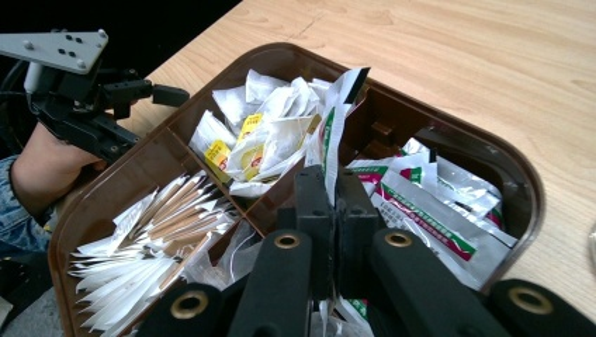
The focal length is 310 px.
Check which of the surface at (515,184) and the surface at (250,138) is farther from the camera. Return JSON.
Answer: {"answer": "surface at (250,138)"}
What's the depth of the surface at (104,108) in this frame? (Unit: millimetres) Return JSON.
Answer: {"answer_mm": 313}
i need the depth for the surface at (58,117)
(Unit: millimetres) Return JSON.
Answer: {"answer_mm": 262}
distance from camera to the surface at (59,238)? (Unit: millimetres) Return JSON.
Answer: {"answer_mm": 235}
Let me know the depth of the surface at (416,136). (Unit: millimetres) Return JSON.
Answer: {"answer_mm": 215}
